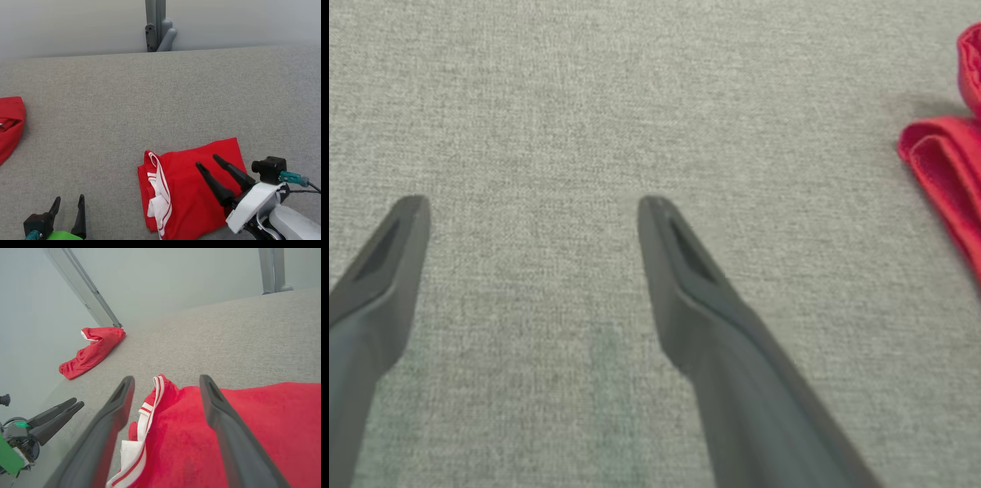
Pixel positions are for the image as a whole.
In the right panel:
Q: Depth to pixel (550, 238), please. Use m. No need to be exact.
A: 0.14m
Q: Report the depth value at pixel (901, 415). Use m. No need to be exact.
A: 0.15m
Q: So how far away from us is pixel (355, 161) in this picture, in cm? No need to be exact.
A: 13cm
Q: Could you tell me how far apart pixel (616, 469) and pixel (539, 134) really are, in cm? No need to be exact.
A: 9cm
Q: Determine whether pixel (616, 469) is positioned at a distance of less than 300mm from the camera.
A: yes
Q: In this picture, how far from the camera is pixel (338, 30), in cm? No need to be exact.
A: 16cm
